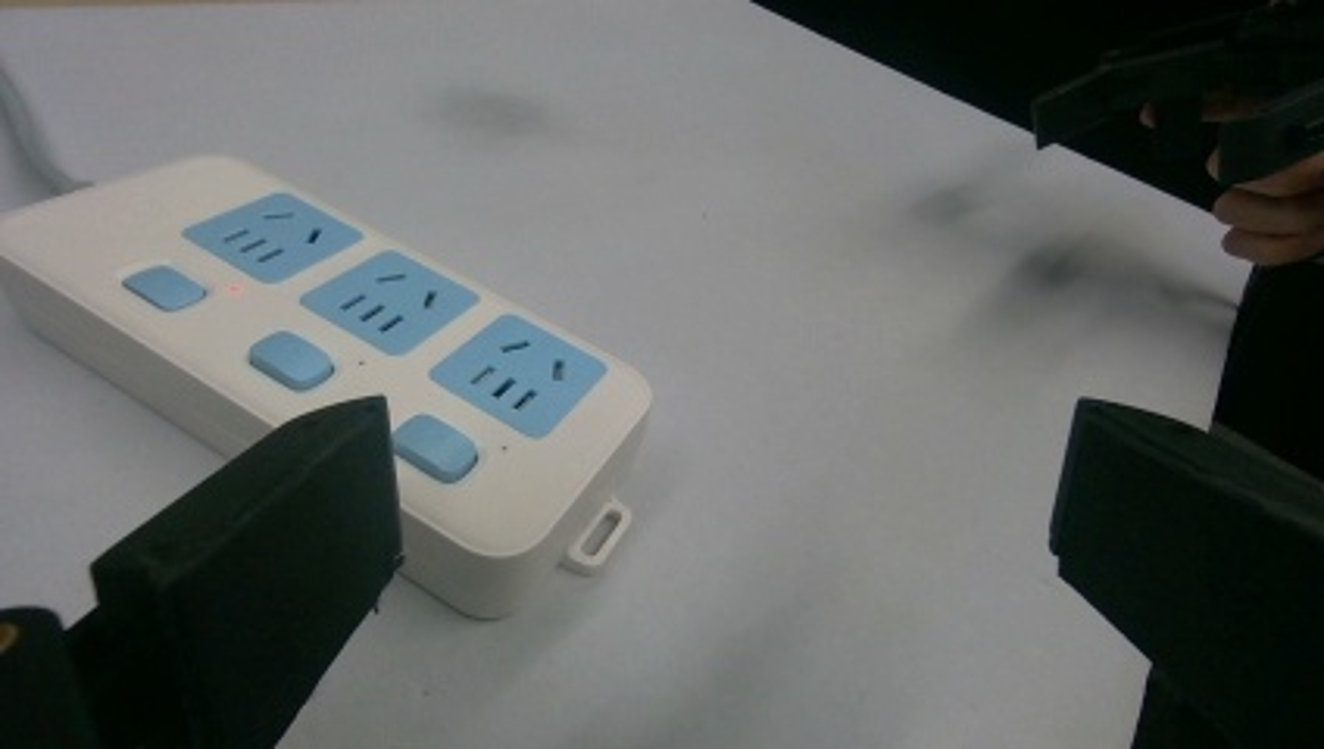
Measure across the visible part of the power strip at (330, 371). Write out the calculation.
Physical size ≈ 17.8 cm
Edges: (24, 207), (626, 531)
Size in pixels = √((626 − 24)² + (531 − 207)²) = 684 px
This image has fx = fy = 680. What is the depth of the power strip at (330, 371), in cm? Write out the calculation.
Depth = focal length × physical size / size in pixels = 680 × 17.8 / 684 = 17.7 cm
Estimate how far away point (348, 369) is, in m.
0.161
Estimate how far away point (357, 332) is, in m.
0.170
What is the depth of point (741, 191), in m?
0.341
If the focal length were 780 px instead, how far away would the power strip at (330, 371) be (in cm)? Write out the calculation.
Depth = focal length × physical size / size in pixels = 780 × 17.8 / 684 = 20.3 cm
